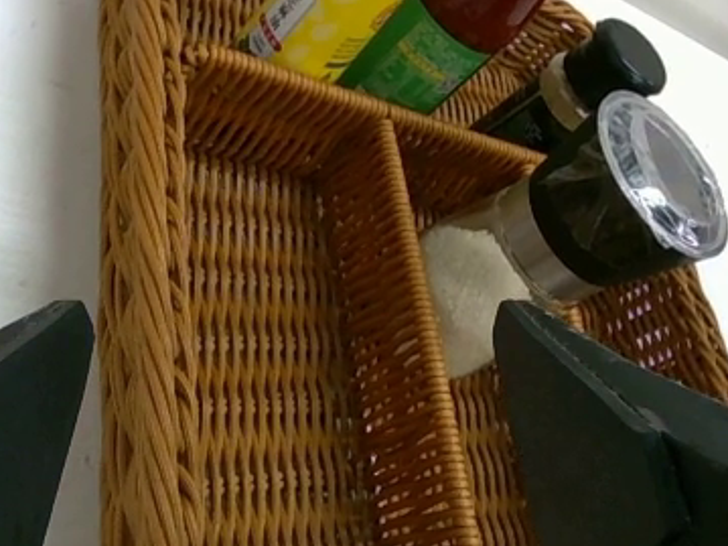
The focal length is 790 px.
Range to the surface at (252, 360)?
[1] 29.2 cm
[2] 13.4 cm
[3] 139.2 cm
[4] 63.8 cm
[1]
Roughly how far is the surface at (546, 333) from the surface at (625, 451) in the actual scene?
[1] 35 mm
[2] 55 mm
[1]
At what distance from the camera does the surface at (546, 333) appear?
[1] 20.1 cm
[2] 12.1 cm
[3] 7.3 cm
[2]
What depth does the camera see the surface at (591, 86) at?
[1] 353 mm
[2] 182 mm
[1]
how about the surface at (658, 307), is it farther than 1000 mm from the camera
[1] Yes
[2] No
[2]
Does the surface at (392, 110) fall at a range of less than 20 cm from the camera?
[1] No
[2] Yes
[1]
